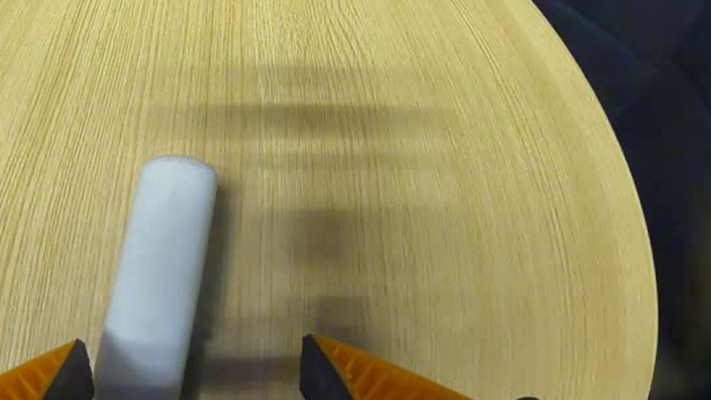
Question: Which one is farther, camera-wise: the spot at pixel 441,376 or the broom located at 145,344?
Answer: the spot at pixel 441,376

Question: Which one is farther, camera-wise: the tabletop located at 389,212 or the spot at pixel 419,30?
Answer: the spot at pixel 419,30

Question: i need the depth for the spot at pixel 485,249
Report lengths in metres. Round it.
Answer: 0.25m

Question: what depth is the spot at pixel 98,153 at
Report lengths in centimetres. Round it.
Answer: 20cm

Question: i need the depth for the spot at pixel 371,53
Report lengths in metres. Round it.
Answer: 0.29m

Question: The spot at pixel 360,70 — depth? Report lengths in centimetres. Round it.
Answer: 28cm

